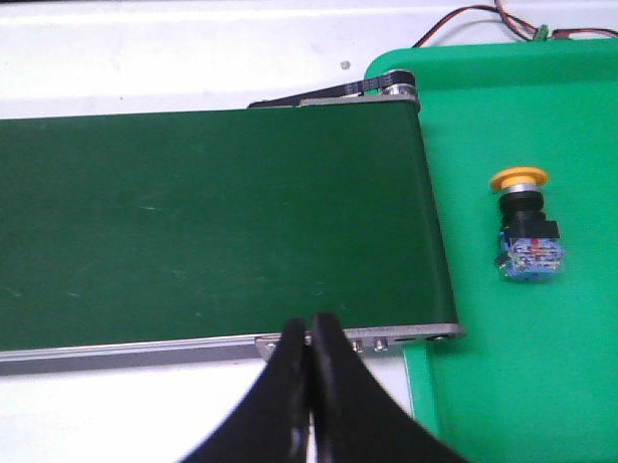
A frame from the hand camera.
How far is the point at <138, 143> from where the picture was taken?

The depth is 12.1 inches.

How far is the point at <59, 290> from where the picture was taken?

The depth is 10.6 inches.

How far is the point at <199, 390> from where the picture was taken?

The depth is 12.5 inches.

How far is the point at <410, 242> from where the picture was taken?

The depth is 11.2 inches.

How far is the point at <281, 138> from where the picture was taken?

The depth is 12.2 inches.

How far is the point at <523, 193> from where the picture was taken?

The depth is 13.3 inches.

